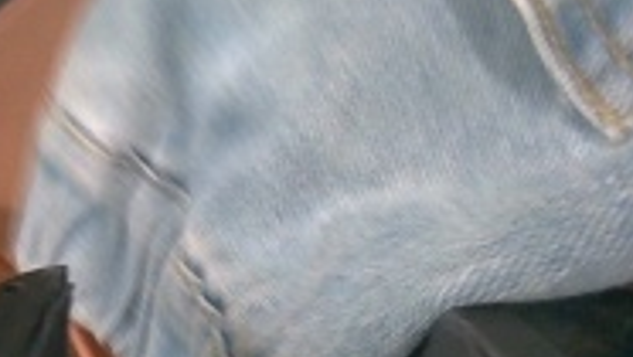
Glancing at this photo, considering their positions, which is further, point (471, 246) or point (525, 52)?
point (525, 52)

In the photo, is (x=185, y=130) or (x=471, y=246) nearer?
(x=471, y=246)

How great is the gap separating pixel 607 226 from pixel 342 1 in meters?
0.052

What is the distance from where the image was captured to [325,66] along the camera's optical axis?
124 millimetres

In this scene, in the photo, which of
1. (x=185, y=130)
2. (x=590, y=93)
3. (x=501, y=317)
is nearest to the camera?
(x=501, y=317)

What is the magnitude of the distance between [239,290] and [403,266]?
2.2 cm

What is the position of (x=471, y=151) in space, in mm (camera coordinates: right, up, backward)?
(19, 3, -99)

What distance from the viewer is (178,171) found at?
0.135 m

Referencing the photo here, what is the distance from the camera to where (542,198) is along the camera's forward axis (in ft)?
0.351

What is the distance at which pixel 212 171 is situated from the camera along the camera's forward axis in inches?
4.88

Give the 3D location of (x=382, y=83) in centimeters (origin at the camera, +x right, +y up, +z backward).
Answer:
(0.9, 1.4, -12.0)

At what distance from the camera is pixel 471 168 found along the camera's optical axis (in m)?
0.095

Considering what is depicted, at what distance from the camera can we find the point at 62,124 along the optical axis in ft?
0.471

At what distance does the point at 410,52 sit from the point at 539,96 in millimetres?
20

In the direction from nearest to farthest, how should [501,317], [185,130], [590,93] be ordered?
[501,317], [590,93], [185,130]

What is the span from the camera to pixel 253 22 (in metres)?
0.133

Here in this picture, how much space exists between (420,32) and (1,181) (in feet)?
0.547

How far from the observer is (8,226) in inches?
9.43

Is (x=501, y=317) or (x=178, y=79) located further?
(x=178, y=79)

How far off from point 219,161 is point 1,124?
12.8 cm

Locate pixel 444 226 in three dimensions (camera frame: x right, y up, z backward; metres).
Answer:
(0.015, -0.006, -0.093)

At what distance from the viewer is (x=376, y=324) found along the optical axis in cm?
9.1

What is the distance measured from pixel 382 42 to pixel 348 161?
0.074ft
